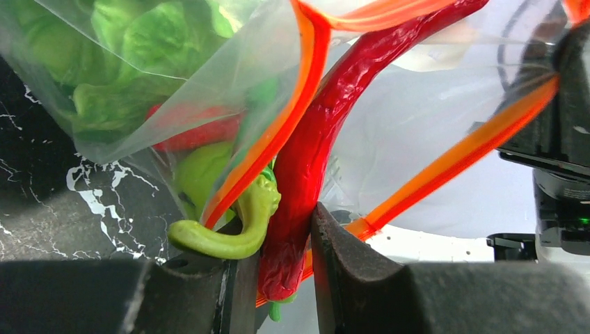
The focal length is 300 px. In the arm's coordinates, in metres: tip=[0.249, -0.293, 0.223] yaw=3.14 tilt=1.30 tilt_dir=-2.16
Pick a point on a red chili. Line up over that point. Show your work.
Red chili: pixel (302, 158)
Spot straight below the gripper: (62, 200)
Error right in the image ≈ -0.027 m, ignoring height (the point only appears right of the landing spot because of the viewpoint)
Error up in the image ≈ 0.021 m
Image right, in the arm's axes = (cos(yaw), sin(yaw)) = (cos(3.14), sin(3.14)) = (-1.000, 0.002)
Image up, in the arm's axes = (-sin(yaw), cos(yaw)) = (-0.002, -1.000)
Move = error right × image right + error up × image up = -0.027 × (-1.000, 0.002) + 0.021 × (-0.002, -1.000) = (0.027, -0.021) m
Target = tip + move = (0.249, -0.293) + (0.027, -0.021) = (0.276, -0.314) m
Distance to move = √(0.027² + (-0.021)²) = 0.034 m
Already lined up (within 0.02 m)? 0.034 ≥ 0.02, so no
